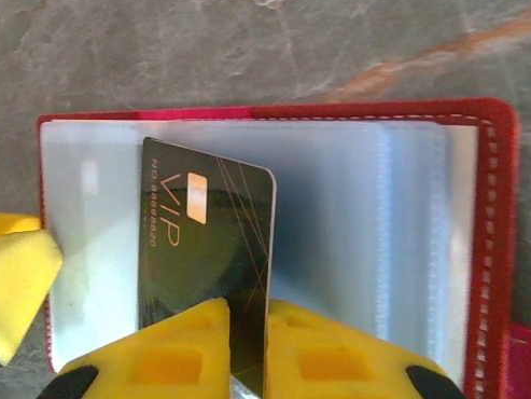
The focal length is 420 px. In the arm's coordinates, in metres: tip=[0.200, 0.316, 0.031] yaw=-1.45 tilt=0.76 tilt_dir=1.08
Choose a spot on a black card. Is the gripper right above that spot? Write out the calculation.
Black card: at (207, 204)
Going straight down, the gripper lands at: (252, 321)
Gap right in the image ≈ -0.013 m
Gap up in the image ≈ 0.026 m
Image right, in the arm's axes = (cos(yaw), sin(yaw)) = (cos(-1.45), sin(-1.45)) = (0.121, -0.993)
Image up, in the arm's axes = (-sin(yaw), cos(yaw)) = (0.993, 0.121)
Move = gap right · image right + gap up · image up = -0.013 · (0.121, -0.993) + 0.026 · (0.993, 0.121) = (0.024, 0.016) m
New position = tip + move = (0.200, 0.316) + (0.024, 0.016) = (0.224, 0.332) m
Distance to move = √(0.024² + 0.016²) = 0.029 m
Lined up (within 0.02 m)? 0.029 ≥ 0.02, so no
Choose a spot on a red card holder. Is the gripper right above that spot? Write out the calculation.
Red card holder: at (489, 114)
Going straight down, the gripper lands at: (252, 321)
Gap right in the image ≈ 0.043 m
Gap up in the image ≈ 0.045 m
Image right, in the arm's axes = (cos(yaw), sin(yaw)) = (cos(-1.45), sin(-1.45)) = (0.121, -0.993)
Image up, in the arm's axes = (-sin(yaw), cos(yaw)) = (0.993, 0.121)
Move = gap right · image right + gap up · image up = 0.043 · (0.121, -0.993) + 0.045 · (0.993, 0.121) = (0.050, -0.037) m
New position = tip + move = (0.200, 0.316) + (0.050, -0.037) = (0.250, 0.279) m
Distance to move = √(0.050² + (-0.037)²) = 0.062 m
Lined up (within 0.02 m)? 0.062 ≥ 0.02, so no
